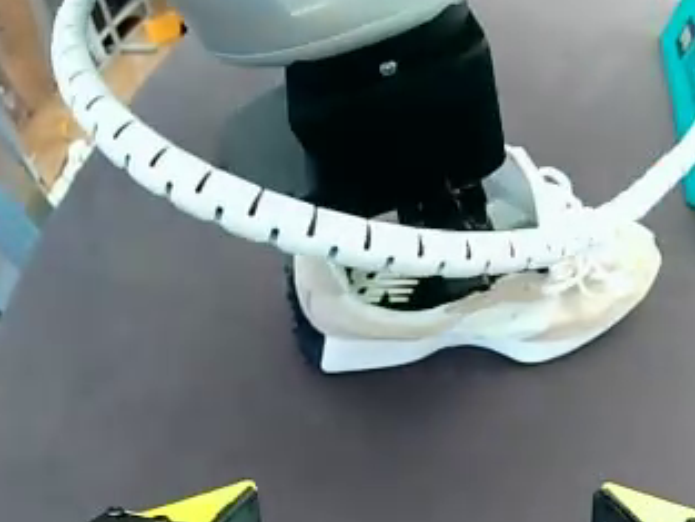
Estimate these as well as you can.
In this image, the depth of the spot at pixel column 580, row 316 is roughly 298 millimeters.
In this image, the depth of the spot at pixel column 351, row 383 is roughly 334 millimeters.
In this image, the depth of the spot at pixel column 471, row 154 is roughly 161 millimeters.
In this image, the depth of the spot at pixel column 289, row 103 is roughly 139 millimeters.
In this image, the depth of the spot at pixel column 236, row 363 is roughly 346 millimeters.
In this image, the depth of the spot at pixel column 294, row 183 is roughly 171 millimeters.
